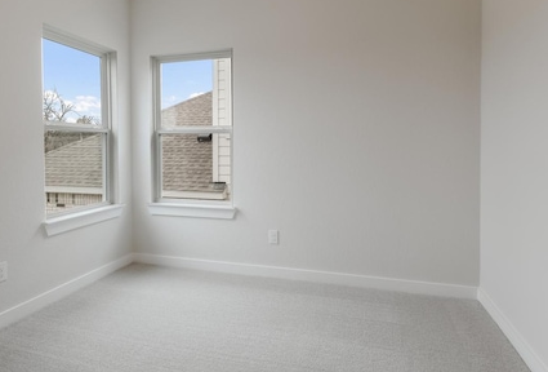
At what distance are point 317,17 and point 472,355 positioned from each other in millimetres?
2533

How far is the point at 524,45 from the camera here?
2.25m

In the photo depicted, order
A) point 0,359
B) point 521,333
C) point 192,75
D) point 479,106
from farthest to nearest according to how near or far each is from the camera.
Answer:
point 192,75
point 479,106
point 521,333
point 0,359

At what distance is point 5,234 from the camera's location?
235 cm

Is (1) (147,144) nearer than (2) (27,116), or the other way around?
(2) (27,116)

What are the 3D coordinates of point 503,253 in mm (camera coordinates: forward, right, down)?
(2672, 1382, 403)

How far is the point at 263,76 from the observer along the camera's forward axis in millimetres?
3366

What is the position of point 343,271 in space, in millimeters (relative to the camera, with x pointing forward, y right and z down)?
(3402, 546, 689)

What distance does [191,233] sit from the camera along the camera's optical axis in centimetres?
365

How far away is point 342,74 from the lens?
3229 millimetres

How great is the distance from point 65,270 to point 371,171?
250 cm

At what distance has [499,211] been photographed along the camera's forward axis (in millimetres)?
2724

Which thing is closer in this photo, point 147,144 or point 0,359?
point 0,359

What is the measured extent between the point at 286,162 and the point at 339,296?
1.12 metres

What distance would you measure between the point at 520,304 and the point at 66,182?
3.11 metres

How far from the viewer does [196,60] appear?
3585mm

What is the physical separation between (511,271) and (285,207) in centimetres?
159

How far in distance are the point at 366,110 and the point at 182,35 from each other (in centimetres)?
175

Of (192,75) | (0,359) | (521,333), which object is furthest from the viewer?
(192,75)

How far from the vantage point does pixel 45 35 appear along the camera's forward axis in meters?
2.67

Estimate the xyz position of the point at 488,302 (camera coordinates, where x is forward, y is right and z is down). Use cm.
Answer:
(298, 143, 78)

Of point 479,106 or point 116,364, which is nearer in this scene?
point 116,364

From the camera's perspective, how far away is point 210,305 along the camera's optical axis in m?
2.87
